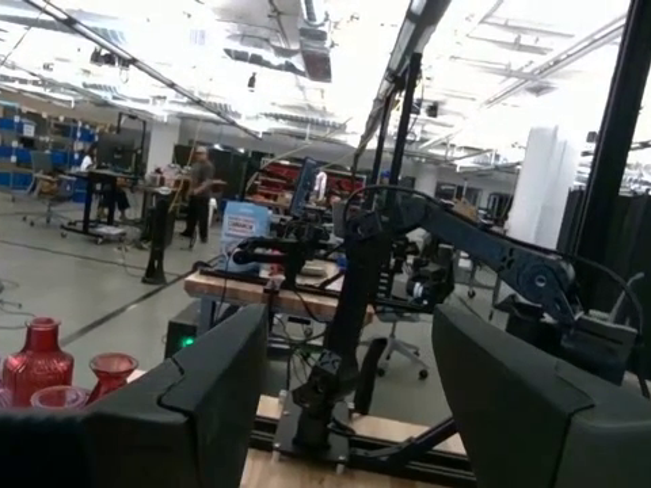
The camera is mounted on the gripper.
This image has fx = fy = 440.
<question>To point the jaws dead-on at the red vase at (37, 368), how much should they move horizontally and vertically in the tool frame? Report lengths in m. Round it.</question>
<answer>Go 0.27 meters left and 0.19 meters down.</answer>
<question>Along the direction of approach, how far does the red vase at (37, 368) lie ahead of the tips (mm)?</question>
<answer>Around 250 millimeters to go.</answer>
